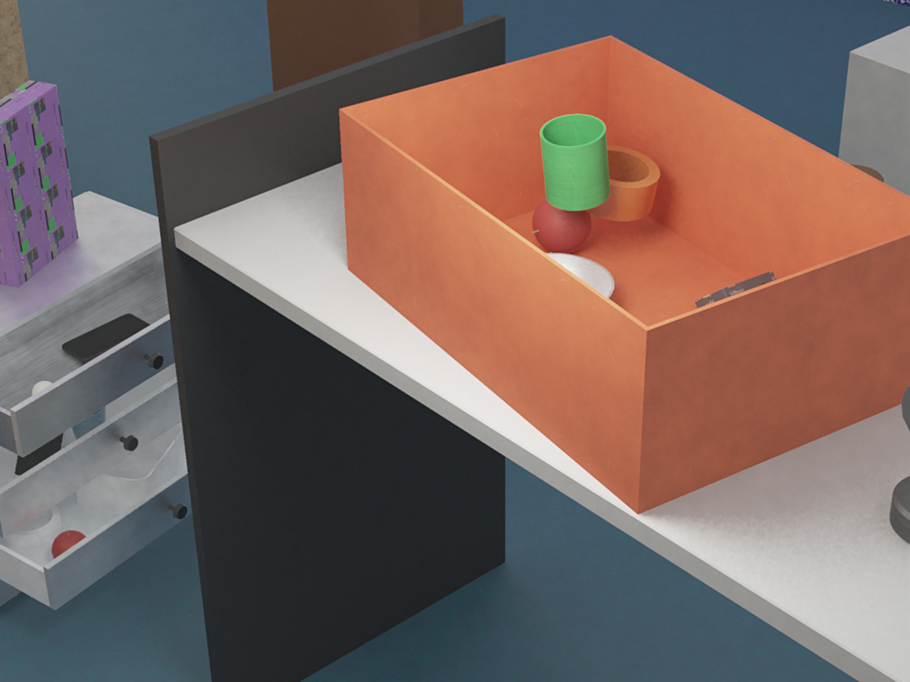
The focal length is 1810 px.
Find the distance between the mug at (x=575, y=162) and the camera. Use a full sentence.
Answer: The depth of the mug at (x=575, y=162) is 211 cm.
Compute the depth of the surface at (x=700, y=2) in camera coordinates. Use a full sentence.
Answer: The range from the camera to the surface at (x=700, y=2) is 536 cm.
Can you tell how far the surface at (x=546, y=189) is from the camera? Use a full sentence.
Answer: Measured from the camera, the surface at (x=546, y=189) is 217 cm away.
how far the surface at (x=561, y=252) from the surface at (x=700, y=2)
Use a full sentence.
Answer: The direct distance between the surface at (x=561, y=252) and the surface at (x=700, y=2) works out to 327 cm.
